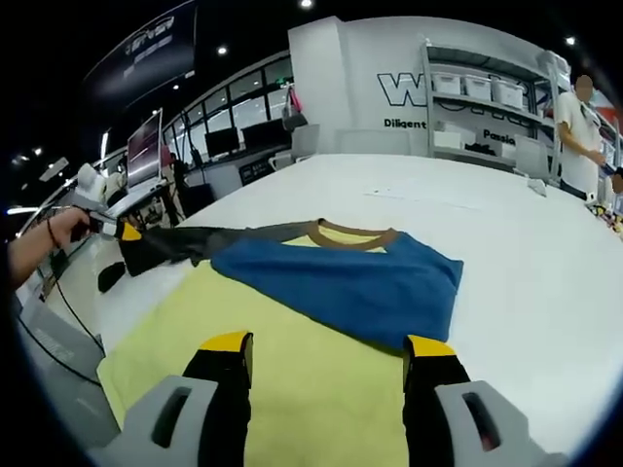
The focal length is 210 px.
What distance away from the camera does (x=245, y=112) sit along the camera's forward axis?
3.157 m

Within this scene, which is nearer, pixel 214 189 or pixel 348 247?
pixel 348 247

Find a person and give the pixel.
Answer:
(581, 137)

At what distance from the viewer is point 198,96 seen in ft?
9.896

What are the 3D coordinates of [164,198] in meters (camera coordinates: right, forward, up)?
(-0.619, 0.602, 0.173)

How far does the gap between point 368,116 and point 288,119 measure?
997 mm

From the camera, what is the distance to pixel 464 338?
14.0 cm

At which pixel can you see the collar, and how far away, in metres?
(355, 233), 0.308 metres

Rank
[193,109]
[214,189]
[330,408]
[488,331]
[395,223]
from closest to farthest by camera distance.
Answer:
[330,408], [488,331], [395,223], [214,189], [193,109]

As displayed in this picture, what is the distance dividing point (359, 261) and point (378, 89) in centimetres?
261.4

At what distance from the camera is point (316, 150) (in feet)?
6.733

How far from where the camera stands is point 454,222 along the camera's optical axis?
30.9 cm

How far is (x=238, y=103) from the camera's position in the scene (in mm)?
3086

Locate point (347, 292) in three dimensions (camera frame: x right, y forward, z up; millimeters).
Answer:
(23, 207, -50)

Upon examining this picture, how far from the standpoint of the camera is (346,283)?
217 mm

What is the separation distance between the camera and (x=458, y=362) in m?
0.067

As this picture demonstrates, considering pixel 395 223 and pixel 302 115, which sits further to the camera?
pixel 302 115

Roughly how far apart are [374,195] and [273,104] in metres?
3.543

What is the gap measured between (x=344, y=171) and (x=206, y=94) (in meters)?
4.593
